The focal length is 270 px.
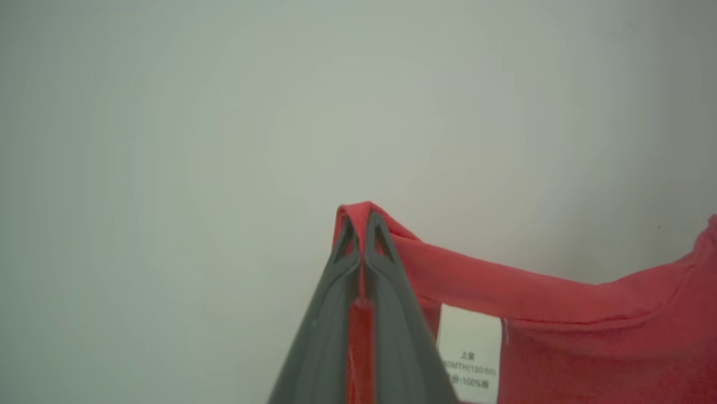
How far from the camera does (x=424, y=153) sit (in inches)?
11.66

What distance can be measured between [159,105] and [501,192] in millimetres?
392

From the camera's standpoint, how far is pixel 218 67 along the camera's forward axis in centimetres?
27.3

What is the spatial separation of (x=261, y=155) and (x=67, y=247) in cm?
17.5

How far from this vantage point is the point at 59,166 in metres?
0.23

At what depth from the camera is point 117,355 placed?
235 mm

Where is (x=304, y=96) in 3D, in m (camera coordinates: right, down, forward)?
(-0.052, -0.112, 0.252)

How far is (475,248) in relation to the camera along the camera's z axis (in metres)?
0.34

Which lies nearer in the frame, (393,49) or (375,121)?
(375,121)

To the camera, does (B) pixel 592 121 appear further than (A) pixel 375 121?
Yes

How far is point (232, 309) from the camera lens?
0.854ft

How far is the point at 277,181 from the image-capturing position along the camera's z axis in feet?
0.83

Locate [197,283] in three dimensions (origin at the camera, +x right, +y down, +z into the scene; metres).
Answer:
(-0.150, 0.063, 0.246)

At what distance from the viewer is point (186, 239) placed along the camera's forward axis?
23.7 cm

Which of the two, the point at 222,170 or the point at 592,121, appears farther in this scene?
the point at 592,121

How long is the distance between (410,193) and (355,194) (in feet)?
0.21

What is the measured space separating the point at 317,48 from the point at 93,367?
1.260 feet

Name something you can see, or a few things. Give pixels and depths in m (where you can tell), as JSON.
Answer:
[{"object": "red garment", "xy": [560, 314]}, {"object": "pale wall", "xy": [196, 141], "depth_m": 0.235}]
